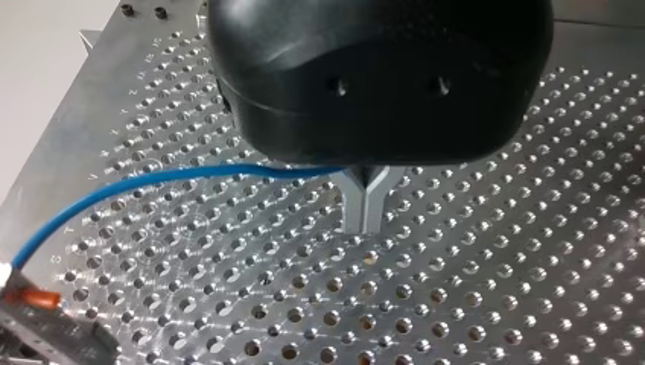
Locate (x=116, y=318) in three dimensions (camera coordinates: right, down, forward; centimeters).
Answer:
(-11.4, 6.8, 25.2)

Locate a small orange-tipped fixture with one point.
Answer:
(35,298)

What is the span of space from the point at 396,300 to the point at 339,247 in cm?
4.6

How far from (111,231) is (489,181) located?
24.6 cm

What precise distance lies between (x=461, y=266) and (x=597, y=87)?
21.1 cm

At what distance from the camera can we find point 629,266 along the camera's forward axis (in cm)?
28.1

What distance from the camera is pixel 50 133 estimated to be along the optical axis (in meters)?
0.33

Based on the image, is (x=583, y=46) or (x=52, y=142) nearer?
(x=52, y=142)

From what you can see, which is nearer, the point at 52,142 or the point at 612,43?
the point at 52,142

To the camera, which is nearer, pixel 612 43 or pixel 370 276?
pixel 370 276

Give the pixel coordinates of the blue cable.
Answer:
(152, 181)

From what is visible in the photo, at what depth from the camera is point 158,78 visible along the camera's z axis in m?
0.36

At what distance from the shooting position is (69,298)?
25.8cm

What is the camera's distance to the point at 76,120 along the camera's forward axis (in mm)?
332

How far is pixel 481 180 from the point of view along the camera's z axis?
31.5 cm

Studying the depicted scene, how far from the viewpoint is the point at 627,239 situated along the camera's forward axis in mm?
292

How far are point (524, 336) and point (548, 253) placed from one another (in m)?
0.06

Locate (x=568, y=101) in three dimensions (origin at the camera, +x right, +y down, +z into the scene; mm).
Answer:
(189, -72, 363)

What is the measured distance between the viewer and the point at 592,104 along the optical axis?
1.189ft
